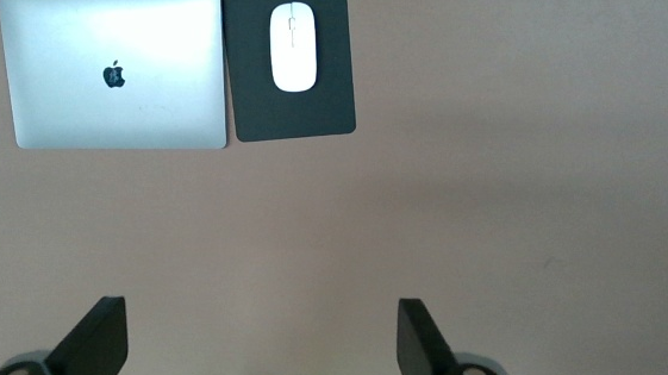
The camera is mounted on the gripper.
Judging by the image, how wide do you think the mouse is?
around 5.9cm

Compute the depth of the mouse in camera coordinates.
around 59.3cm

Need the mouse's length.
around 11.6cm

